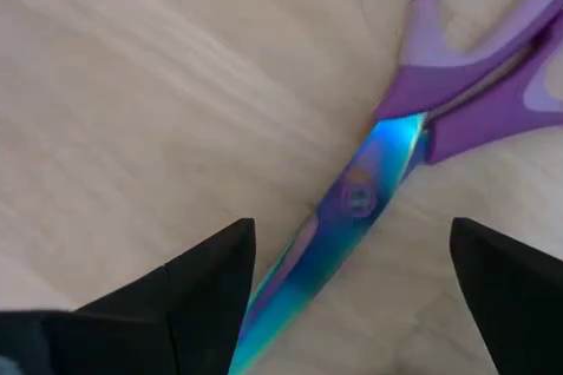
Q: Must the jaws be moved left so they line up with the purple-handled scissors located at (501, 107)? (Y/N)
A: N
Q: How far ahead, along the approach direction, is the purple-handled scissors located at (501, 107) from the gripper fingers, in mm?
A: about 10 mm
